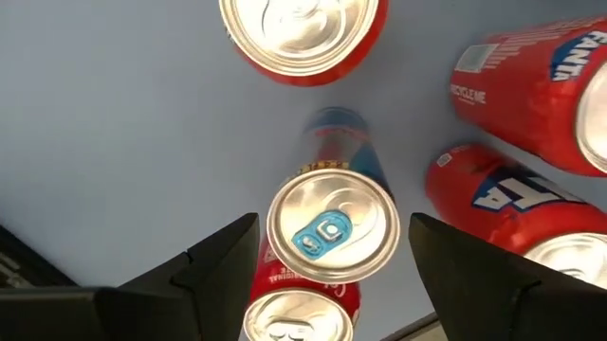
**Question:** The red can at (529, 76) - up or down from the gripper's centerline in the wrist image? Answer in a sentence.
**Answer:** Shift up, then it points at the red can at (529, 76).

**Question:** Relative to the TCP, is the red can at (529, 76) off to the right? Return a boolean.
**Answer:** True

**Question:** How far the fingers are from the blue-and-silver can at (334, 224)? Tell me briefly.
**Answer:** About 0.4 inches from the blue-and-silver can at (334, 224).

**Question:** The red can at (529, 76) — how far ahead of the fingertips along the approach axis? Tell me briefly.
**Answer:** 1.8 inches.

